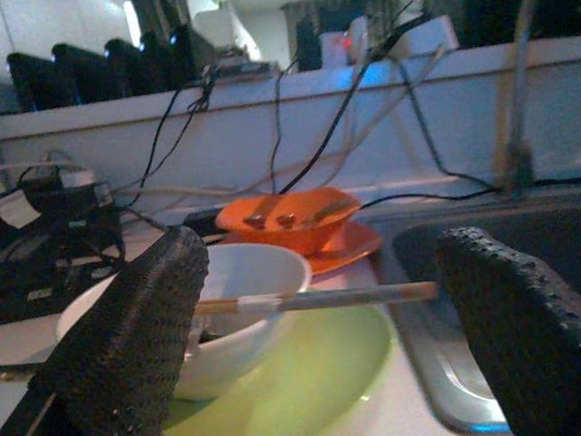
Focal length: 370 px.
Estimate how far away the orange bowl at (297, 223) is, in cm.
41.5
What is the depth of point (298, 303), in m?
0.18
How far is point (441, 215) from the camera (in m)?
0.54
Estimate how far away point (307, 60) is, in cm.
62.3
